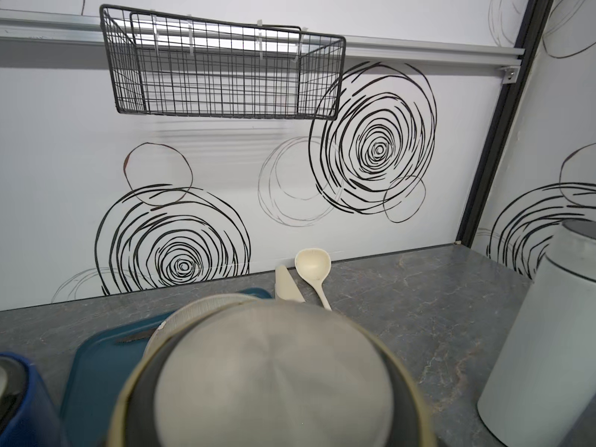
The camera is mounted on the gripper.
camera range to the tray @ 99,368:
0.313 m.
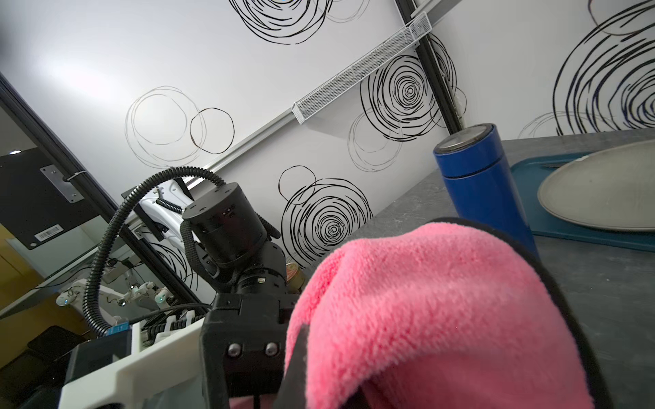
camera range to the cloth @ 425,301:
0.066 m.
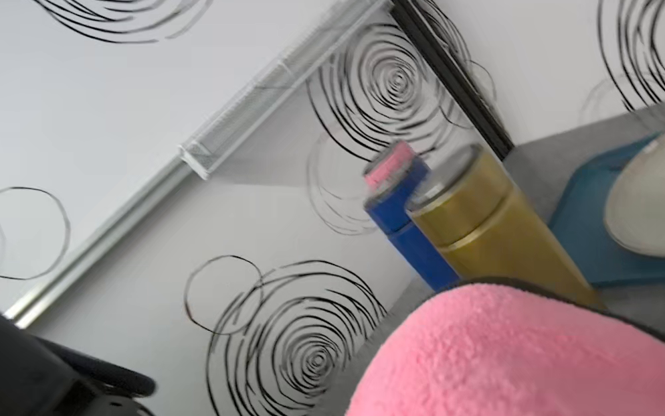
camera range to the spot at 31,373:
0.208 m.
